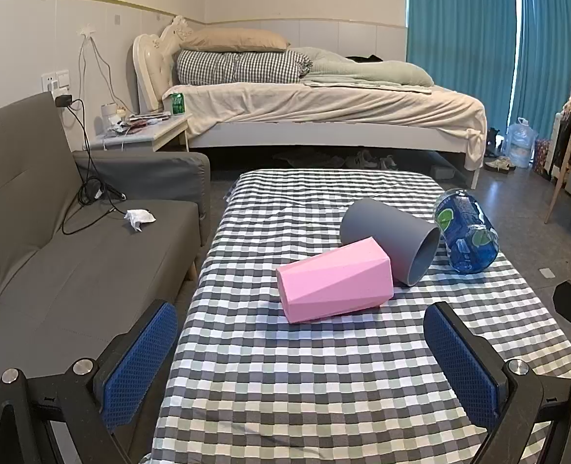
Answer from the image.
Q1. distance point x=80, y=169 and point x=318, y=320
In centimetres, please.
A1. 107.1

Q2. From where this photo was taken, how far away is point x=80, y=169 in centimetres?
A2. 91.7

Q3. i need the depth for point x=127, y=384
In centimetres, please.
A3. 7.1

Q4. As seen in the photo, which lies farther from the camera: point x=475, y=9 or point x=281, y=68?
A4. point x=475, y=9

